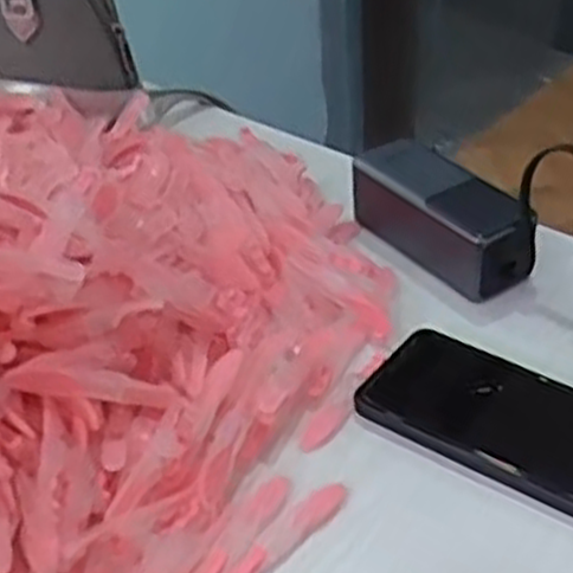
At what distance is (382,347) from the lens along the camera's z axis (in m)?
0.546

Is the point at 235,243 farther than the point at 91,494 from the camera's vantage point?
Yes

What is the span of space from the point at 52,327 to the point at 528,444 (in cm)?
24.4

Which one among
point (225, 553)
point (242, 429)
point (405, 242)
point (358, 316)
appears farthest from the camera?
point (405, 242)

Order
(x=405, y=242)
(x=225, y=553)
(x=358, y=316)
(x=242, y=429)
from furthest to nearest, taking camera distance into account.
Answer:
1. (x=405, y=242)
2. (x=358, y=316)
3. (x=242, y=429)
4. (x=225, y=553)

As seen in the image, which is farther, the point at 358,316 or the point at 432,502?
the point at 358,316

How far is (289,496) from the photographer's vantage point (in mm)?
460

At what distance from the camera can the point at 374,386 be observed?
1.657 feet

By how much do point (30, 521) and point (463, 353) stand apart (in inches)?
9.54

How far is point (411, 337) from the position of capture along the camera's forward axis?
0.536m

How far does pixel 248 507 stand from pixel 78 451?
82 millimetres

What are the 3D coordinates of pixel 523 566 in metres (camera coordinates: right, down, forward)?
(0.110, 0.131, 0.420)

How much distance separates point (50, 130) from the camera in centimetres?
67.3

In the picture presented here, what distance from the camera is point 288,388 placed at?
50.9 centimetres

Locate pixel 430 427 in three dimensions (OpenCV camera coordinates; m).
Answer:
(0.075, 0.074, 0.481)

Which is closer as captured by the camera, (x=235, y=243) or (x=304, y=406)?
(x=304, y=406)

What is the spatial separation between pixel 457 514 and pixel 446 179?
0.788ft

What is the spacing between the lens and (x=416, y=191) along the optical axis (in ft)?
1.947

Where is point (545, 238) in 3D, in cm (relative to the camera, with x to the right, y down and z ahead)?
(17.6, -3.3, 62.0)

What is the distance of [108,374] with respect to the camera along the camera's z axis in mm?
473

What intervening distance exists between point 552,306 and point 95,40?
1.313 ft

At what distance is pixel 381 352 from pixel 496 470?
117 mm

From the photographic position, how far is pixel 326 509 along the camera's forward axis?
1.482 ft
